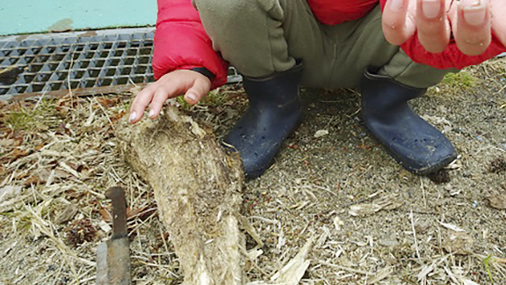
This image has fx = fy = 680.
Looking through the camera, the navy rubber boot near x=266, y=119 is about 112.4 centimeters away.
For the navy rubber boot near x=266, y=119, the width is 8.4 centimeters.
